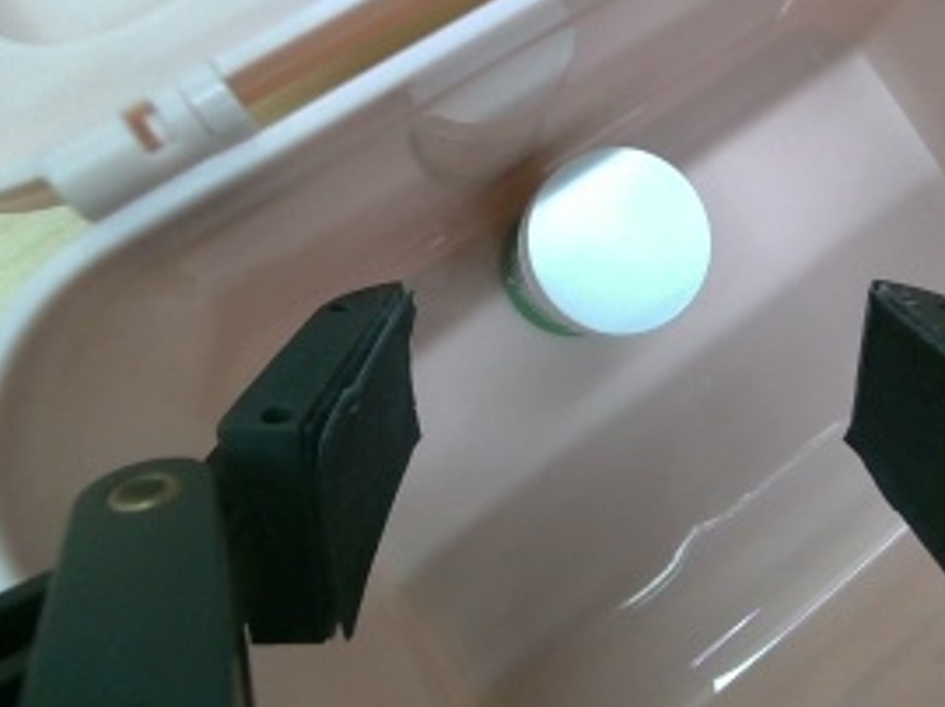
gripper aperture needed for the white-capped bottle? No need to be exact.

Best guess: 4 cm.

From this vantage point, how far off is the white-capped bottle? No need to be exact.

Looks like 16 cm.

